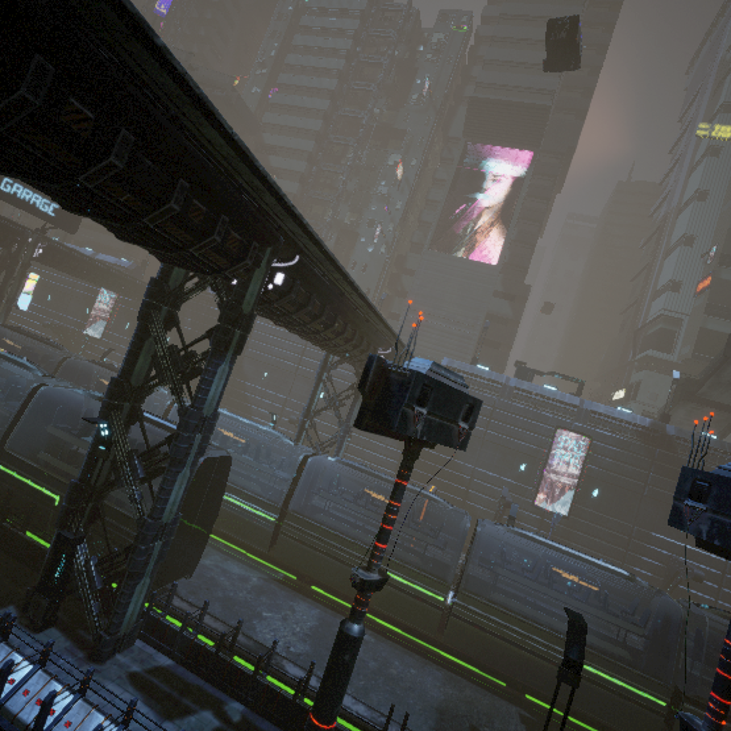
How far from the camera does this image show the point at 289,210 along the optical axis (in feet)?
33.1

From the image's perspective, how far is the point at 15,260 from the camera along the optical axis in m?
33.0

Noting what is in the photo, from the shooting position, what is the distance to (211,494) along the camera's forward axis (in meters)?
15.6

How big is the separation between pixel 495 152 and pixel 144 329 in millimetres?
69515

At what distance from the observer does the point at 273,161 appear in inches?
2212

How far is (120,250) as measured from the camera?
2547 inches

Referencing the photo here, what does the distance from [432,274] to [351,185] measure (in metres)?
17.7

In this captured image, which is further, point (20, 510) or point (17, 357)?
point (17, 357)

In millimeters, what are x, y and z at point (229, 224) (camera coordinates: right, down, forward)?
(-3187, -3319, 9943)

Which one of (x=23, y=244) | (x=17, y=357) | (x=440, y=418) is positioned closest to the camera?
(x=440, y=418)

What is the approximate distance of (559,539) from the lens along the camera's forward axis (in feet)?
106

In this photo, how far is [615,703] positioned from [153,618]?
16603 millimetres

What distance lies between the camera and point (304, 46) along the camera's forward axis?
191 feet

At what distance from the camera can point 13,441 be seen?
16.3 m

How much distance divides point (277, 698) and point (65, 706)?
183 inches

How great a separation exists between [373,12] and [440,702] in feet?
240

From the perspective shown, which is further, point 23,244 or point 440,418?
point 23,244

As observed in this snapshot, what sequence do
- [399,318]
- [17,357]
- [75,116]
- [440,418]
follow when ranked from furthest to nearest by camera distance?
[399,318]
[17,357]
[440,418]
[75,116]

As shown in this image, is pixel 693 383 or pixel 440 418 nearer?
pixel 440 418

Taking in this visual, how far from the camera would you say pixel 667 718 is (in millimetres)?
15540

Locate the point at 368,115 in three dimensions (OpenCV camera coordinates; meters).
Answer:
(0.40, -32.76, 55.04)

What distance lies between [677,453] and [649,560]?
8090 mm

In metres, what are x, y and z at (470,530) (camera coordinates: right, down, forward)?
(8.56, 13.34, 34.11)
